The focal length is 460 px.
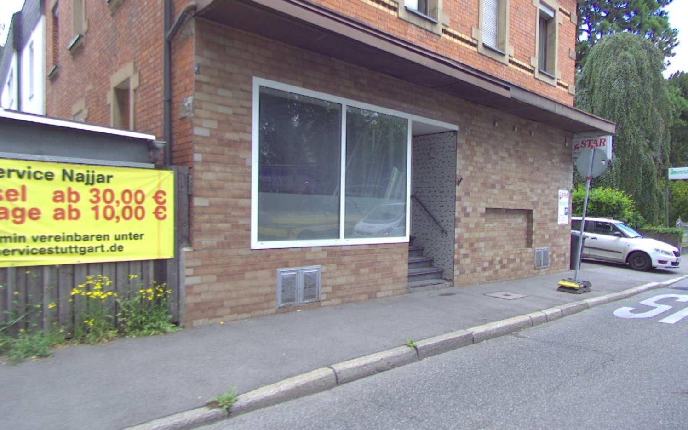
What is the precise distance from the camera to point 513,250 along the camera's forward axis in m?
10.6

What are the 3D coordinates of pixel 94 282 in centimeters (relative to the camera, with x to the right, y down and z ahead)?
(-265, 69, 477)

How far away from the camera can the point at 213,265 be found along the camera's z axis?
5.57m

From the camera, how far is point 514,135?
10599mm

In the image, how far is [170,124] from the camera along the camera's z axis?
19.1 feet

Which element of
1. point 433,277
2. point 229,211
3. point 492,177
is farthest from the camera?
point 492,177

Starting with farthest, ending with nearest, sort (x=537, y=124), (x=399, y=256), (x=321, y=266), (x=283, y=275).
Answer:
(x=537, y=124) > (x=399, y=256) > (x=321, y=266) > (x=283, y=275)

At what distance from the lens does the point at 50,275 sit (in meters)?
4.54

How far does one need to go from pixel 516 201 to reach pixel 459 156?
2.45 metres

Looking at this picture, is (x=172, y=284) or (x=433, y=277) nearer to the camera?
(x=172, y=284)

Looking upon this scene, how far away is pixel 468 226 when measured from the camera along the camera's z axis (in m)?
9.36

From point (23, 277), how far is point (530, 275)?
10.1 m

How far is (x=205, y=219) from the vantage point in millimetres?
5512

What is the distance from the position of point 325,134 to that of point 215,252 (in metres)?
7.17

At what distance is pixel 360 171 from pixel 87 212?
5.31 meters

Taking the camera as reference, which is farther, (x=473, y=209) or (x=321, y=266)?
(x=473, y=209)

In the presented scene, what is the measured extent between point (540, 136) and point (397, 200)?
545 cm

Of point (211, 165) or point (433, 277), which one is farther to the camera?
point (433, 277)

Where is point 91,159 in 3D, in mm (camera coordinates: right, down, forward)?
(-2688, -567, 4800)

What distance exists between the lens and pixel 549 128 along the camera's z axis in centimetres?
1169

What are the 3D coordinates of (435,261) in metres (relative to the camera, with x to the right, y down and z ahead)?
(1.87, 0.93, 9.42)

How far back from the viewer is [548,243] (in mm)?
11806

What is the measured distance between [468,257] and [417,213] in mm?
1365
